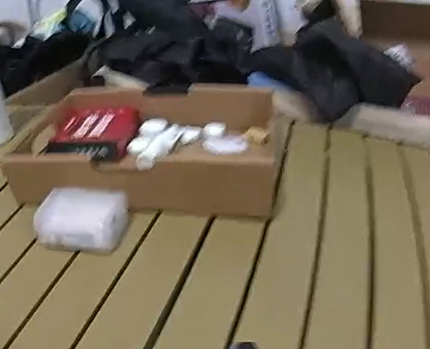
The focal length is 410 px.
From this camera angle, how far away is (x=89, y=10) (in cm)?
107.9

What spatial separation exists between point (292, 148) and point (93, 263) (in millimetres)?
324

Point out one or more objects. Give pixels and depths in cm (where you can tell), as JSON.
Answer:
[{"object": "clear plastic box", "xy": [80, 219]}, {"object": "cardboard tray", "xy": [148, 187], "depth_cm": 42.1}, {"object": "red box", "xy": [96, 131], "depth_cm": 55.2}, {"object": "slatted wooden table", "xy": [386, 256], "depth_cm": 39.0}]

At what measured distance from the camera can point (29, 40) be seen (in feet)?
2.77

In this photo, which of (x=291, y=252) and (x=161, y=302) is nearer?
(x=161, y=302)

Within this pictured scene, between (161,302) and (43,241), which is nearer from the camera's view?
(161,302)

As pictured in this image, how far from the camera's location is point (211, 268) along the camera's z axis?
14.71 inches

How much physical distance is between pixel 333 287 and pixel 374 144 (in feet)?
1.00

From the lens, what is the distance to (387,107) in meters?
0.63

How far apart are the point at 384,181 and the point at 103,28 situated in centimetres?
89.7

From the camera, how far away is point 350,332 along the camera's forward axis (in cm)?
31.3

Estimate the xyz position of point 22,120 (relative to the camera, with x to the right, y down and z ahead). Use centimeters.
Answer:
(-35.4, -11.0, 69.9)

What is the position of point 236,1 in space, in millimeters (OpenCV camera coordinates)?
(77, -452, 1001)

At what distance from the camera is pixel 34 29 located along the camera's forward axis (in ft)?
3.14

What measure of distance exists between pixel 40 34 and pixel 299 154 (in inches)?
29.01

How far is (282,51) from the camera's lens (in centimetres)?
89.8

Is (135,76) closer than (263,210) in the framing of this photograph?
No

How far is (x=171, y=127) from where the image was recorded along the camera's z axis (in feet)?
1.89
